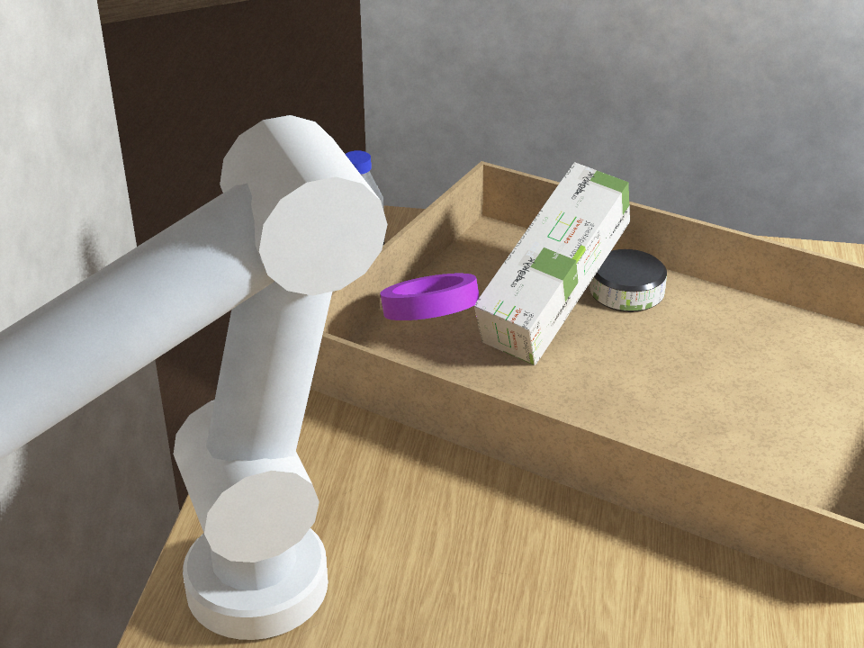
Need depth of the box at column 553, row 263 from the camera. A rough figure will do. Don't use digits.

Four feet.

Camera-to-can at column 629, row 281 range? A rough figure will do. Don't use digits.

Five feet.

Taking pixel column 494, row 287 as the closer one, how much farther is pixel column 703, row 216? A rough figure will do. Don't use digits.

Two feet.

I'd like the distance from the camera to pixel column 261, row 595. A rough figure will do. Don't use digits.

Three feet.

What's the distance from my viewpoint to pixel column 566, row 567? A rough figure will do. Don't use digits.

Four feet.

